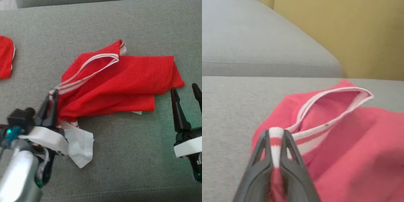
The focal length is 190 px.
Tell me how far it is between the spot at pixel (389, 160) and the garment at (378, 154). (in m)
0.020

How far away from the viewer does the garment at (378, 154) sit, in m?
0.168

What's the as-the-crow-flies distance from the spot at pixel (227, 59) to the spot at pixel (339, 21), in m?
0.476

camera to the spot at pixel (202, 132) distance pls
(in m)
0.211

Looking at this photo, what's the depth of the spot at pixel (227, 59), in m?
0.509

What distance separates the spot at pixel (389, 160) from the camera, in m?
0.179

